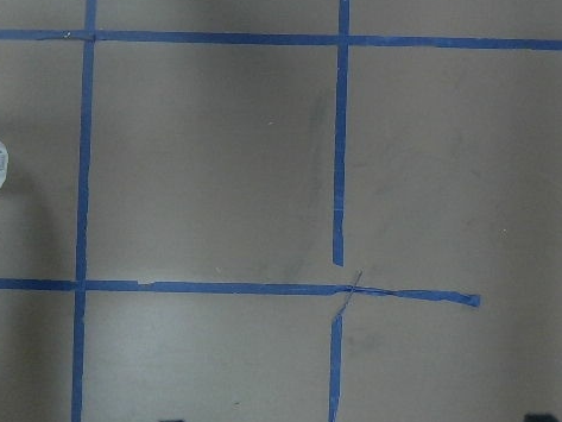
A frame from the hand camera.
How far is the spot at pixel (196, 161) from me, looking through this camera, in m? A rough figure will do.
I'd estimate 0.53 m.
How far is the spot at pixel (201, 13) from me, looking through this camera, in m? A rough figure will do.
I'd estimate 0.54 m.
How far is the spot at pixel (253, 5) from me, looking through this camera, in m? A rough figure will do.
I'd estimate 0.53 m.
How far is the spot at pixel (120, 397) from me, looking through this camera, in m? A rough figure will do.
I'd estimate 0.53 m.
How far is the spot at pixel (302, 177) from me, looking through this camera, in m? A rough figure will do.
I'd estimate 0.53 m.
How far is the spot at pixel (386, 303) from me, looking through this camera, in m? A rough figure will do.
I'd estimate 0.52 m.
